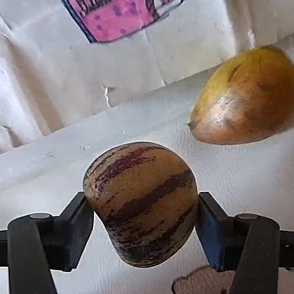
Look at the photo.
A gripper closing on the striped melon located at (140, 203) needs an opening of about four centimetres.
The camera is separated from the striped melon located at (140, 203) by twelve centimetres.
